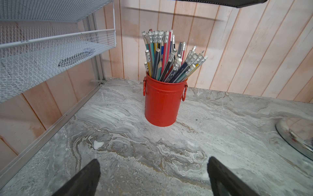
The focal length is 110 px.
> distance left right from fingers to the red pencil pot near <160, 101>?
right: 1.9 cm
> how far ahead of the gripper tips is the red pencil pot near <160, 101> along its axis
15.3 cm
